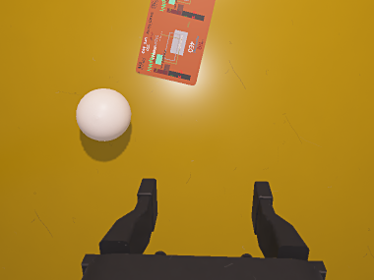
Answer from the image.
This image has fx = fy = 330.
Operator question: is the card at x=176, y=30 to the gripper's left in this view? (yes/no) Yes
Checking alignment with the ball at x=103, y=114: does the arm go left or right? Left
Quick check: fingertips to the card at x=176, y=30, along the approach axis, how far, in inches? 5.4 inches
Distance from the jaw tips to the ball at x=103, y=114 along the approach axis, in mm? 74 millimetres
